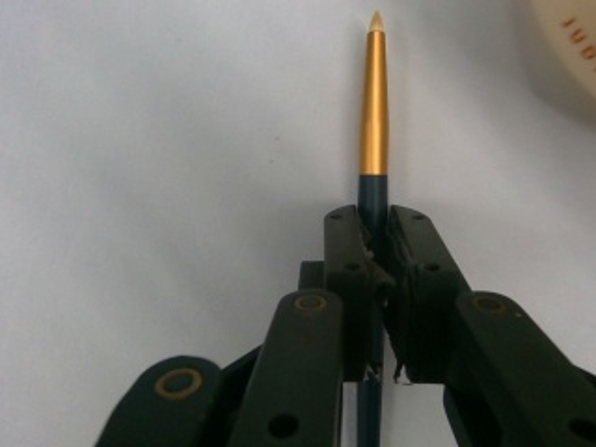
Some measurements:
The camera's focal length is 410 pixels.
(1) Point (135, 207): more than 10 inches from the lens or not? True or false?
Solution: False
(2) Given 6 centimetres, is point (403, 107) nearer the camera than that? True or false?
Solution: False
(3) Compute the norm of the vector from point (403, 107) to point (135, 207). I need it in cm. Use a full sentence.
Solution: The vector from point (403, 107) to point (135, 207) has a length of 8.0 centimetres.
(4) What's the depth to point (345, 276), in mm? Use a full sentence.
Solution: From the lens, point (345, 276) is about 73 millimetres away.
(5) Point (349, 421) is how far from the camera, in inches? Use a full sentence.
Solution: Seen from the camera, point (349, 421) lies at a depth of 3.7 inches.
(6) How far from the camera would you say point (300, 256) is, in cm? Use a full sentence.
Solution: Point (300, 256) lies at roughly 11.4 centimetres from the camera.
